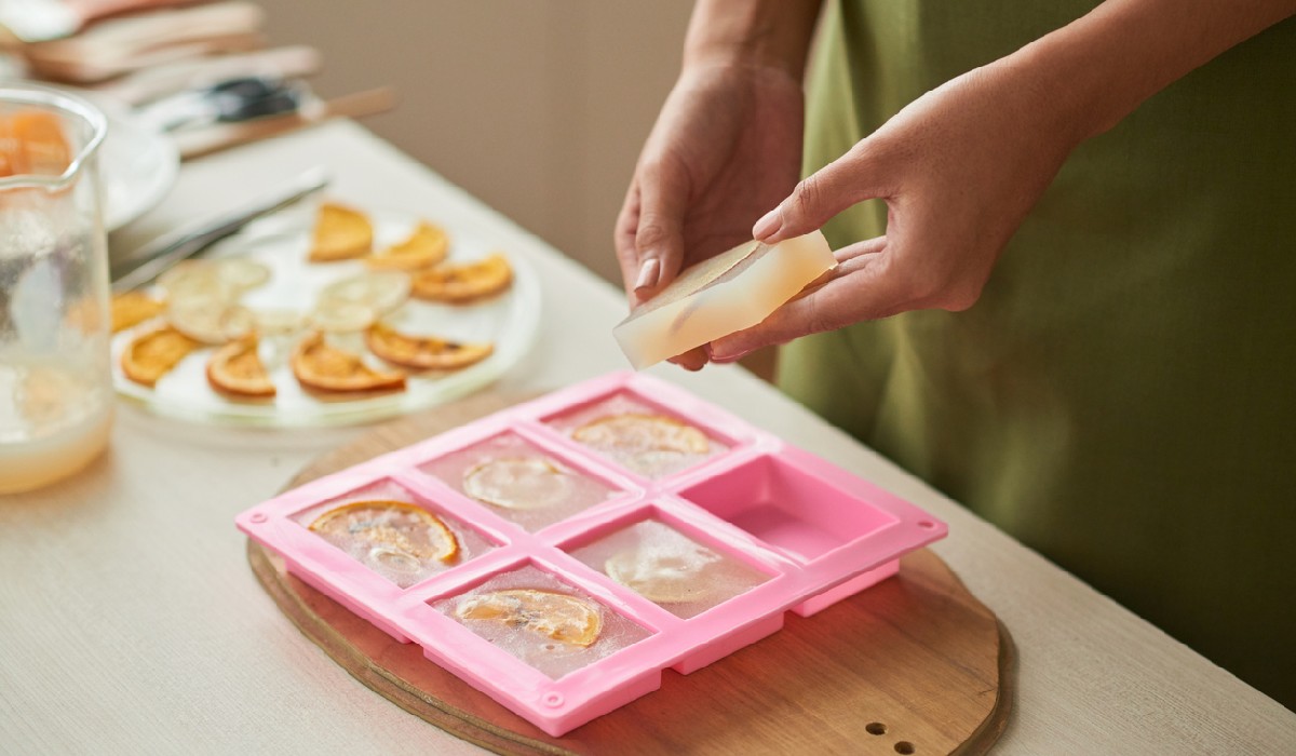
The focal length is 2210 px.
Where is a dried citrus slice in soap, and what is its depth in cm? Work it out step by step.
Position in the image: (390, 534)
Edge pixels: (316, 517), (458, 547)
Size in pixels = √((458 - 316)² + (547 - 517)²) = 145 px
Actual size ≈ 5.7 cm
Depth = focal length × actual size / size in pixels = 2210 × 5.7 / 145 = 86.9 cm
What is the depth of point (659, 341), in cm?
86.4
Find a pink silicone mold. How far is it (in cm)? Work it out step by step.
Position in the image: (594, 543)
Edge pixels: (246, 534), (941, 528)
Size in pixels = √((941 - 246)² + (534 - 528)²) = 695 px
Actual size ≈ 27.1 cm
Depth = focal length × actual size / size in pixels = 2210 × 27.1 / 695 = 86.2 cm
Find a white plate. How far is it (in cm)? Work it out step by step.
Position in the image: (304, 291)
Edge pixels: (112, 364), (537, 302)
Size in pixels = √((537 - 112)² + (364 - 302)²) = 429 px
Actual size ≈ 20.9 cm
Depth = focal length × actual size / size in pixels = 2210 × 20.9 / 429 = 107.7 cm
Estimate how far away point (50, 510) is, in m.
0.92
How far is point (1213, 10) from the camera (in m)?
0.82
